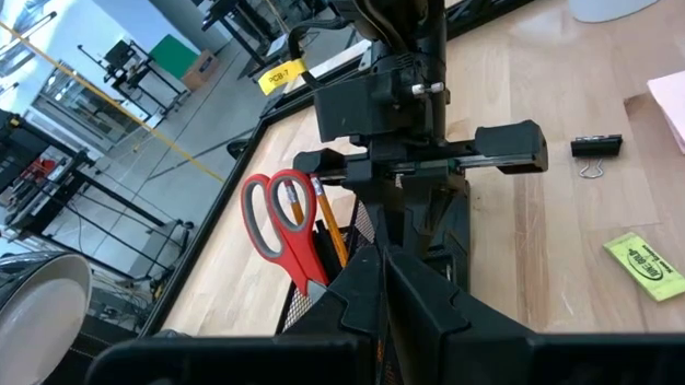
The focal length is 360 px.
What's the distance to the spot at (459, 70) from the camera position? [cm] 49.2 centimeters
Need the closer of the spot at (646, 178) and the spot at (274, 319) to the camera. The spot at (646, 178)
Quick one: depth of the spot at (415, 101)? [cm] 21.5 centimeters
